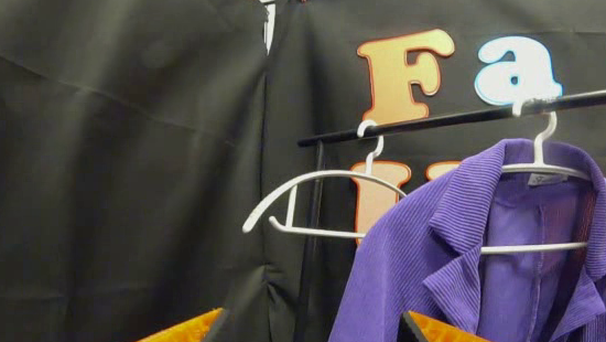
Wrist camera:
Give the depth of pixel (x=499, y=339) relative to the camera. I need it in centimetres.
Answer: About 30.0 cm from the camera.
depth of pixel (x=395, y=125)
I need it in centimetres.
Answer: Pixel (x=395, y=125) sits about 50.1 cm away.
What's the range from the camera to pixel (x=199, y=235) in centimetres?
Answer: Looks like 83.7 cm.
Which is closer to where the photo was taken from, pixel (x=506, y=153) or pixel (x=301, y=247)?
Answer: The closer one is pixel (x=506, y=153).
camera to pixel (x=506, y=243) distance pls
I need it in centimetres.
Answer: 32.8 cm.
Does pixel (x=153, y=264) fall at a range of less than 100 cm from the camera? Answer yes or no.
Answer: Yes.
